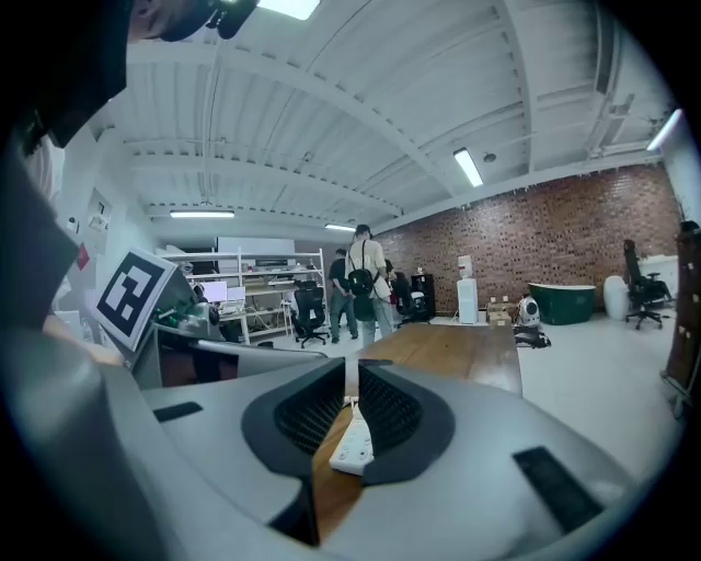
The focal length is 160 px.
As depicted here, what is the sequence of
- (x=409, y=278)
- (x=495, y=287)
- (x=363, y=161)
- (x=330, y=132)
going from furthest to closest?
(x=409, y=278), (x=495, y=287), (x=363, y=161), (x=330, y=132)

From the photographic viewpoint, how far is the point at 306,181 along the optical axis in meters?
2.357

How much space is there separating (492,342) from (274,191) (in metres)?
3.359

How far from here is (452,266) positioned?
3.081m

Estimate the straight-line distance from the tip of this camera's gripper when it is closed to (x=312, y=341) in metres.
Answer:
2.955

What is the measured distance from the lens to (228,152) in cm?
148.5

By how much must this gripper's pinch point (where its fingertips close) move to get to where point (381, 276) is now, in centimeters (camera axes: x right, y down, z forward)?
(30.3, -6.4, 150.8)

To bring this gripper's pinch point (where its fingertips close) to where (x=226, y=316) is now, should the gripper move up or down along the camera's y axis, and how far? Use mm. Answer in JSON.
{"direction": "down", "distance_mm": 464}

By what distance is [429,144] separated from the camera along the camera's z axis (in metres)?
1.766

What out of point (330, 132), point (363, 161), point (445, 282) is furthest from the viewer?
point (445, 282)

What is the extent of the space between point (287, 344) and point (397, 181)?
352.9 centimetres

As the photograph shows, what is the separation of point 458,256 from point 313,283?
2.844m

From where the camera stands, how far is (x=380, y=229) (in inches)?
176.98

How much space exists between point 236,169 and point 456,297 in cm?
433.6

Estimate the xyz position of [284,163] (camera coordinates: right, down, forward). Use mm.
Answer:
(-949, -1606, 1966)

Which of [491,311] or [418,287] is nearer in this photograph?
[491,311]

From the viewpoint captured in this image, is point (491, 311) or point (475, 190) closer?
point (491, 311)

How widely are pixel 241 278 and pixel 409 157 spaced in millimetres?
3501

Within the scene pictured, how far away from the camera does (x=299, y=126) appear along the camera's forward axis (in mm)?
1397

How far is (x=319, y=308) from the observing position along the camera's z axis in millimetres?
2717

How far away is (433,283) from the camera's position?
3413 millimetres

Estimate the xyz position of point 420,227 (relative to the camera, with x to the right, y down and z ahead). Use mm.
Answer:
(1598, -1181, 3620)

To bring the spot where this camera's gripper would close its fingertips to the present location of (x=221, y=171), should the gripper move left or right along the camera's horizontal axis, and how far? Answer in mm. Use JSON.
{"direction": "left", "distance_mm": 1689}

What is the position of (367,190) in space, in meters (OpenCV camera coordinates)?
(0.303, -1.684, 2.949)

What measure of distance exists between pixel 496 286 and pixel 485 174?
2.065 m

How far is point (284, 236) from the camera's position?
12.868 ft
